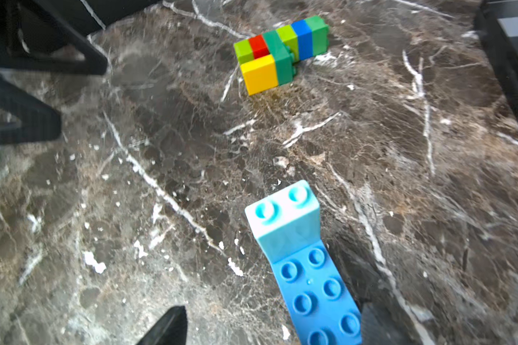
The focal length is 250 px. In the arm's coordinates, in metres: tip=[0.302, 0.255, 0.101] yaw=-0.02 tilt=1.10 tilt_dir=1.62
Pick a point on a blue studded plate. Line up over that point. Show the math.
Blue studded plate: at (316, 301)
Going straight down, the gripper lands at: (288, 340)
Offset right in the image ~ 0.020 m
Offset up in the image ~ 0.010 m
Image right, in the arm's axes = (cos(yaw), sin(yaw)) = (cos(-0.02), sin(-0.02)) = (1.000, -0.020)
Image up, in the arm's axes = (-sin(yaw), cos(yaw)) = (0.020, 1.000)
Move = offset right * image right + offset up * image up = 0.020 * (1.000, -0.020) + 0.010 * (0.020, 1.000) = (0.020, 0.010) m
Goal = tip + move = (0.302, 0.255) + (0.020, 0.010) = (0.322, 0.265) m
Distance to move = sqrt(0.020**2 + 0.010**2) = 0.022 m
Lined up to begin with (within 0.02 m)? 0.022 >= 0.02, so no
